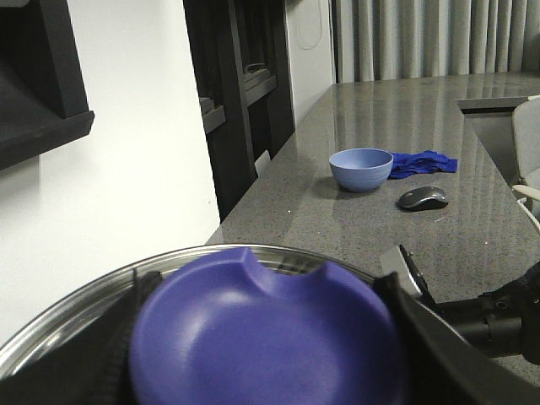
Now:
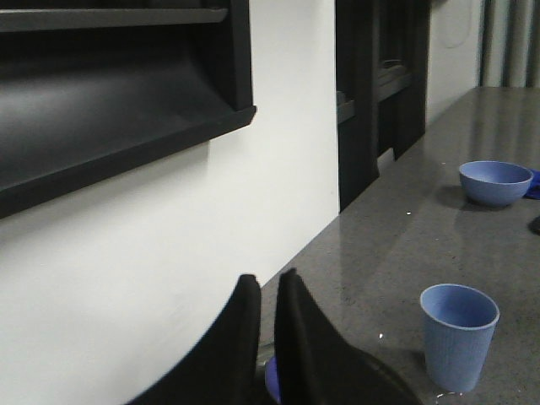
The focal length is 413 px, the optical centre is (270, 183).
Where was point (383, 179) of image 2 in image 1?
[261, 181]
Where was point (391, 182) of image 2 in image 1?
[270, 182]
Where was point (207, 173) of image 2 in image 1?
[41, 201]
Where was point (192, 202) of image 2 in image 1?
[25, 240]
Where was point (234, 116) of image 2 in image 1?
[62, 126]
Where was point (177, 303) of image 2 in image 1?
hidden
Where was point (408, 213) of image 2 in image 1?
[289, 211]
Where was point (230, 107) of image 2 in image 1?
[55, 114]
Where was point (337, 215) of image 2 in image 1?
[219, 225]
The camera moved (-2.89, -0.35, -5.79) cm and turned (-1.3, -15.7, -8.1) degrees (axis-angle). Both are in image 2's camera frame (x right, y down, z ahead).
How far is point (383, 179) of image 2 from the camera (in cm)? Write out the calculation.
Match in image 1: (261, 181)
Lens distortion: small
Without the rotation = (261, 181) rotated by (1.3, 15.7, 8.1) degrees = (377, 178)
Shift in x = 377 - 383 = -6 px, too small to triangulate
Depth by eye ≈ 111.4 cm
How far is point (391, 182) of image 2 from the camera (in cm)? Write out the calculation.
Match in image 1: (270, 182)
Lens distortion: small
Without the rotation = (270, 182) rotated by (1.3, 15.7, 8.1) degrees = (387, 181)
Shift in x = 387 - 391 = -4 px, too small to triangulate
Depth by eye ≈ 109.0 cm
